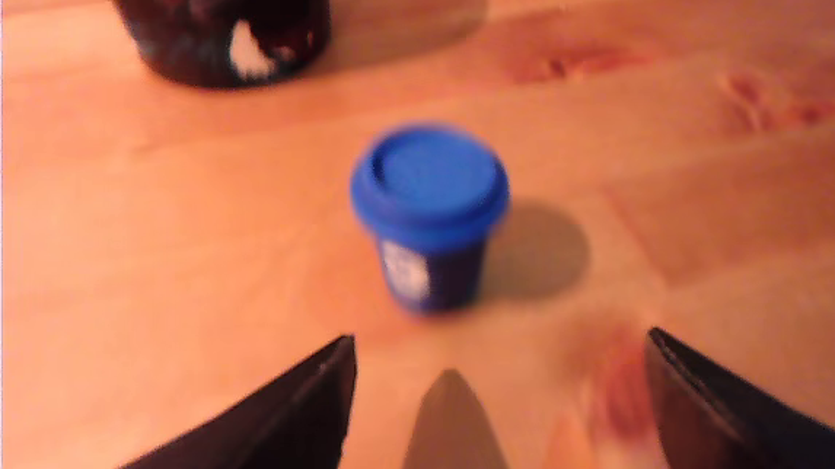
> Tell me if the blue lid at 429,190 would slide into a 8 cm opening without touching the sides.
yes
